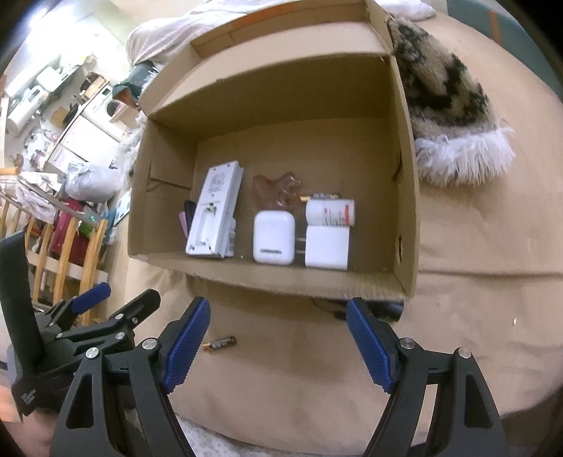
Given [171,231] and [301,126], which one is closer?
[301,126]

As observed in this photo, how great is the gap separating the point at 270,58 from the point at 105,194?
2.073 m

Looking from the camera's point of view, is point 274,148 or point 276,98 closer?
point 276,98

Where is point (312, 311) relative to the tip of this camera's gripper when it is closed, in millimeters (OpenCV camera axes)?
(31, 30, 75)

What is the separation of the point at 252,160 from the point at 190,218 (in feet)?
0.361

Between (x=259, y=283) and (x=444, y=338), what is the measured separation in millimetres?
182

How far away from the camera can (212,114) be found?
0.220 meters

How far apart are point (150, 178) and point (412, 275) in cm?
28.8

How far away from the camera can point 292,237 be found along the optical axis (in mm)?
213

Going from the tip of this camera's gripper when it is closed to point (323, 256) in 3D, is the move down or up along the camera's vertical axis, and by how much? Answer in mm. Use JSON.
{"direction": "up", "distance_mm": 25}

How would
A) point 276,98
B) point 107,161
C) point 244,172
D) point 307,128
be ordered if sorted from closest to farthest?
point 276,98
point 307,128
point 244,172
point 107,161

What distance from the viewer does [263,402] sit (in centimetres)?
18.5

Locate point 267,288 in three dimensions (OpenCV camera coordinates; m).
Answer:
(-0.009, 0.030, 0.143)

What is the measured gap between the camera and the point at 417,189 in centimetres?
10.5

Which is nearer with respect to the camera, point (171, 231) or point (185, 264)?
point (185, 264)

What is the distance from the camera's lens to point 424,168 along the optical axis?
184 millimetres

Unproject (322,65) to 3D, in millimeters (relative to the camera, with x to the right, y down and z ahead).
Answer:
(35, -146, 131)

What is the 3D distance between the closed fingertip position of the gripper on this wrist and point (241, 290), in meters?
0.119

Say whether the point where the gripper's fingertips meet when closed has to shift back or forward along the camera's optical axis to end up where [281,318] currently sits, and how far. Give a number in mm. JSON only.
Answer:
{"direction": "forward", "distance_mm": 83}

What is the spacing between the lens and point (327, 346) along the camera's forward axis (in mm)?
188

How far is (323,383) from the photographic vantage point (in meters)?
0.175

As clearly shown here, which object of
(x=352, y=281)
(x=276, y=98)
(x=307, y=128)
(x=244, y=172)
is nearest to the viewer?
(x=352, y=281)

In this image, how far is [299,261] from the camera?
0.735 ft

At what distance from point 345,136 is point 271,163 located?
0.306ft

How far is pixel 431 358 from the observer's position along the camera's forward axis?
61mm

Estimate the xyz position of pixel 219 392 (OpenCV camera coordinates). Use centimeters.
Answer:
(-7.1, 17.4, 20.4)

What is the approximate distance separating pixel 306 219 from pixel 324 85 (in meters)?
0.134
